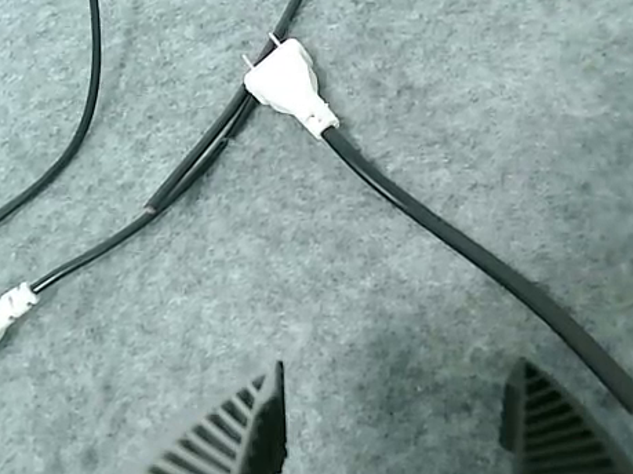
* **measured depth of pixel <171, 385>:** 0.192 m
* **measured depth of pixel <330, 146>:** 0.203 m
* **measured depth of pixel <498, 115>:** 0.198 m
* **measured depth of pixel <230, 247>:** 0.207 m
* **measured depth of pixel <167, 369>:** 0.194 m
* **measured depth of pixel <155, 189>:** 0.230 m
